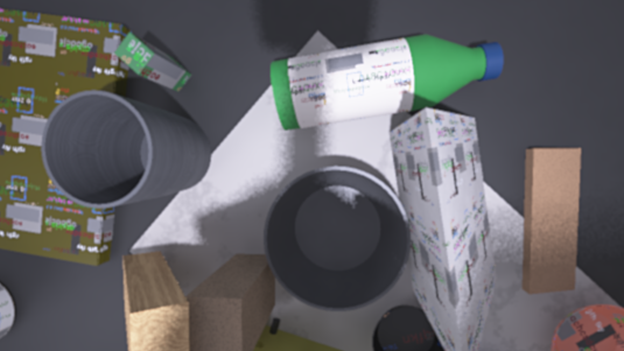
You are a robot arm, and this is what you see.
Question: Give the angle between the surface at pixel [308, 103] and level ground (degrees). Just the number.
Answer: 29

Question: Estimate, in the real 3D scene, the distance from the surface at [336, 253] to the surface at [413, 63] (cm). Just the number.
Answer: 18.9

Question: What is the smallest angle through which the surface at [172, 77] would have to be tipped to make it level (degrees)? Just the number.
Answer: 90

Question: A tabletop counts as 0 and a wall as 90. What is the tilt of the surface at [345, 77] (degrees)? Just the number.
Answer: 1

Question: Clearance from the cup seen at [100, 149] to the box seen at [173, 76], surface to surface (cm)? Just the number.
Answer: 2.3

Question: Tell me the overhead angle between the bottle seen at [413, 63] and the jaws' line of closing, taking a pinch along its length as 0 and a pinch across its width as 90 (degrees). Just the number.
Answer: 6

